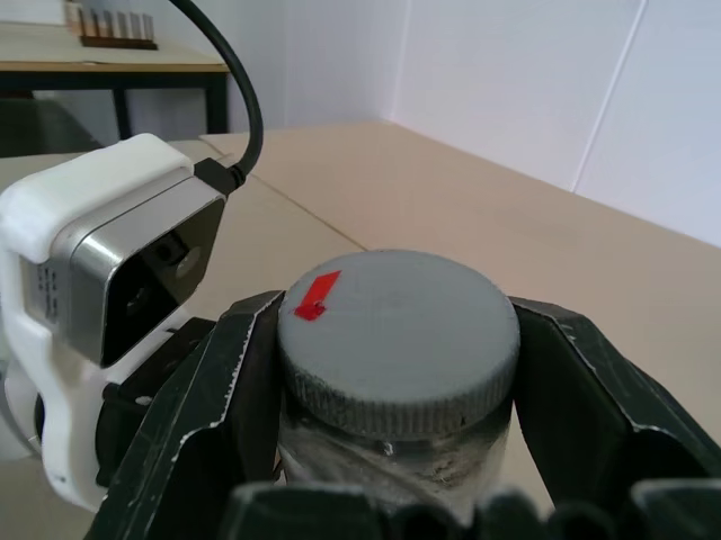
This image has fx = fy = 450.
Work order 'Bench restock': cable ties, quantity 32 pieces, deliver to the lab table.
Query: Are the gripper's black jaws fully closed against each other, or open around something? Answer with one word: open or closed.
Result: Open
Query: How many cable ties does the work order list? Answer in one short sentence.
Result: The work order lists 32 pieces.
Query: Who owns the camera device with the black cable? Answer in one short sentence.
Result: The photo can't tell me who owns it.
Query: Could you tell me how far apart pixel (208, 401) and the lid @ (399, 338) really are, in inches?
Result: The direct distance between pixel (208, 401) and the lid @ (399, 338) works out to 1.4in.
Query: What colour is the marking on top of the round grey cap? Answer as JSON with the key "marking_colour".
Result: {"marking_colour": "red"}
